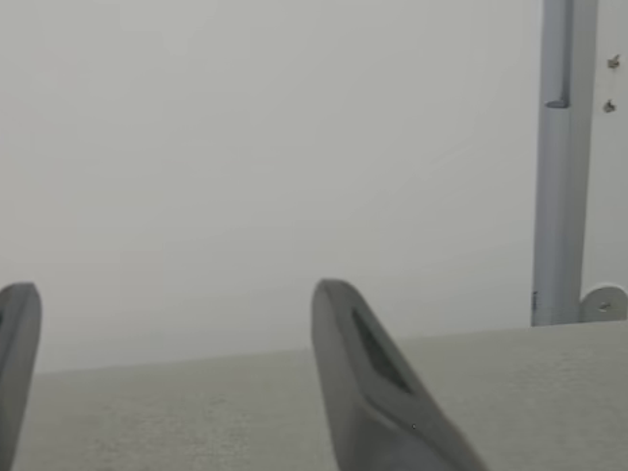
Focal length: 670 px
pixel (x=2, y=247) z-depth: 22 in
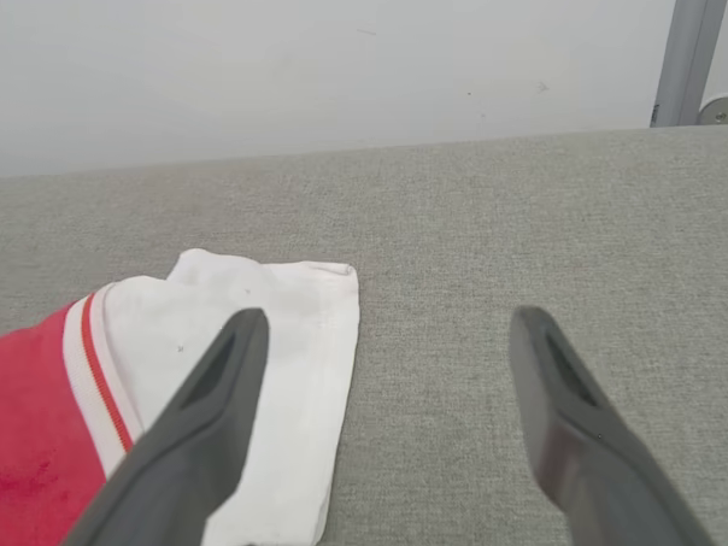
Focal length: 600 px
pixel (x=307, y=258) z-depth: 13 in
